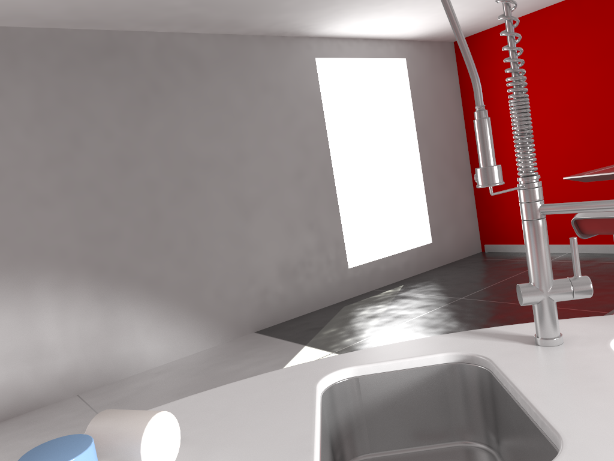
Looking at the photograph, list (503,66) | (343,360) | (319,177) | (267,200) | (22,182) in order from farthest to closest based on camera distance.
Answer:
(503,66)
(319,177)
(267,200)
(22,182)
(343,360)

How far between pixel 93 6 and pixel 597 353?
11.9ft

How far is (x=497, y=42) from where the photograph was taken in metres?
6.01

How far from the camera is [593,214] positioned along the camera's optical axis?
265 cm

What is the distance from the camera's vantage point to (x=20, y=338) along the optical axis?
11.9 feet

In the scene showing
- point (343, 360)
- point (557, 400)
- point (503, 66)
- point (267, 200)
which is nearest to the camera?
point (557, 400)

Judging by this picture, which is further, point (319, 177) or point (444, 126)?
point (444, 126)

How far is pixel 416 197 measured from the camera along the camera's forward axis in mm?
6202

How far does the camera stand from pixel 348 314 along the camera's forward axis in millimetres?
4770

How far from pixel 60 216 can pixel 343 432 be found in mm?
3340

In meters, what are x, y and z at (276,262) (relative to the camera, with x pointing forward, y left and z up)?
(4.86, 0.28, -0.29)

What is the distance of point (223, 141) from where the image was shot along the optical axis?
15.0 feet

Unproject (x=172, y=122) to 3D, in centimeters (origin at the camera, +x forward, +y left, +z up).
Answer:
(430, 108, 87)

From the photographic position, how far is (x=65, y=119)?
381 cm

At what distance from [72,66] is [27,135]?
0.61 metres

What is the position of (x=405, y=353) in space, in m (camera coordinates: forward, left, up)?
(1.06, -0.20, -0.24)

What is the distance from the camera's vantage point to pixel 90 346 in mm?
3881

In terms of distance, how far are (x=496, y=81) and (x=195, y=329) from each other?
435cm

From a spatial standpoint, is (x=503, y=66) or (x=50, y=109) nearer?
(x=50, y=109)

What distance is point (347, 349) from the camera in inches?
151

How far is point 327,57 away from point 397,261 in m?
2.25

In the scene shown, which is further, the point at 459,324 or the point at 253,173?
the point at 253,173

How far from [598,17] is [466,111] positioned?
1726 millimetres
